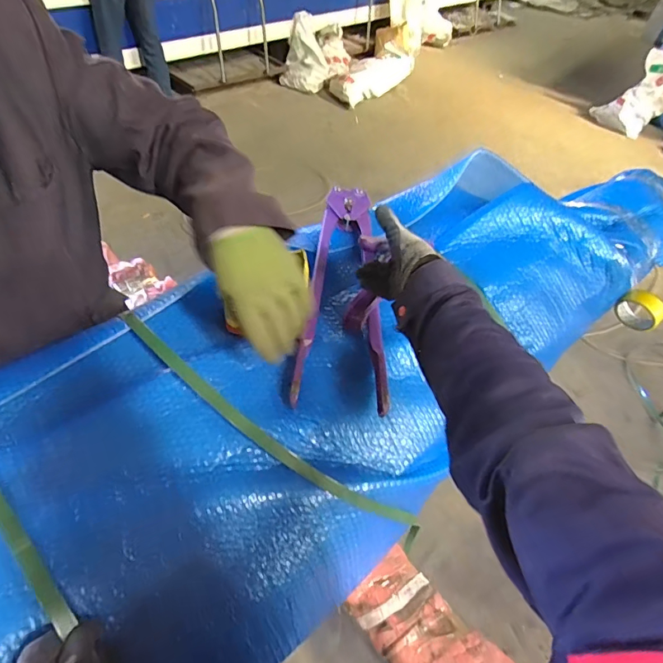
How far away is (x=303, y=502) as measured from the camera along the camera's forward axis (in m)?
0.518

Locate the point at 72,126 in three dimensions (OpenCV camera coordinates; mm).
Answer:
(-314, -248, 529)

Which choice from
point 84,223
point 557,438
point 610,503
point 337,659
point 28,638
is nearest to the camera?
point 610,503

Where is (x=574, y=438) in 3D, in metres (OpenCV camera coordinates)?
(0.171, 0.075, 0.308)

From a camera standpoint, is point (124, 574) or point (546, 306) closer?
point (124, 574)

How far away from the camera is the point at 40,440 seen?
0.497 metres

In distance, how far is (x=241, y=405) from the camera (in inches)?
22.01

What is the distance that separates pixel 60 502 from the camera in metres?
0.457

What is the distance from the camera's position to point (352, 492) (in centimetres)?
53.7

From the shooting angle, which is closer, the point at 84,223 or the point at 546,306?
the point at 84,223

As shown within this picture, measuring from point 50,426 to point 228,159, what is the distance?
37.3cm

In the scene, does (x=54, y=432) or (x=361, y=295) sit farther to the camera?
(x=361, y=295)

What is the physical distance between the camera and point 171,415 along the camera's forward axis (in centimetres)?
53.2

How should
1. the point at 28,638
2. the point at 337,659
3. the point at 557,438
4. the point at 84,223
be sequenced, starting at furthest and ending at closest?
the point at 337,659 → the point at 84,223 → the point at 28,638 → the point at 557,438

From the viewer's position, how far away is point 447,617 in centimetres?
69.1

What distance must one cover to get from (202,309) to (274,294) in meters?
0.213

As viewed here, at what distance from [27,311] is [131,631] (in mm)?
387

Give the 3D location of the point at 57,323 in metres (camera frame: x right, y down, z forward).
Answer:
(-0.369, -0.010, 0.588)

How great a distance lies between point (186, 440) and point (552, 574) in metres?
0.400

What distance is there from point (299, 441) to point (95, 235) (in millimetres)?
419

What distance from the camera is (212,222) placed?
1.527ft

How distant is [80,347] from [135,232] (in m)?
1.729

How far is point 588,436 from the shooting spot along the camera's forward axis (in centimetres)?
31.2
